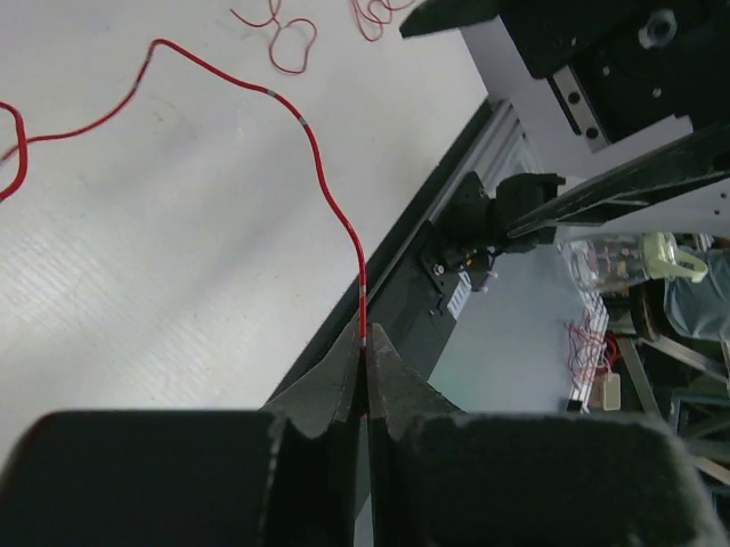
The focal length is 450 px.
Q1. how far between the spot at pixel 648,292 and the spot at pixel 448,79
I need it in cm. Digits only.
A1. 155.4

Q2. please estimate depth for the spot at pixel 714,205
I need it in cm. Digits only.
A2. 44.3

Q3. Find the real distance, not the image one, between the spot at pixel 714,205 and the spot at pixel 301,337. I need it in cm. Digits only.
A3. 43.2

